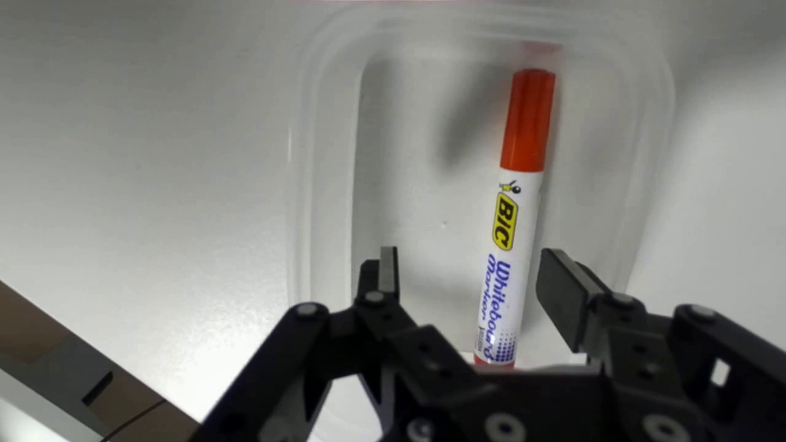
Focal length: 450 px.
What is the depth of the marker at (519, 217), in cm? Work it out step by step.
Physical span ≈ 1.9 cm
Opposite edges: (489, 213), (536, 220)
Span in the image = √((536 − 489)² + (220 − 213)²) = 48 px
Depth = focal length × physical span ÷ span in the image = 450 × 1.9 ÷ 48 = 17.8 cm
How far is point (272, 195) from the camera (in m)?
0.204
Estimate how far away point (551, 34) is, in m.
0.172
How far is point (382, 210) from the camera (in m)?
0.203
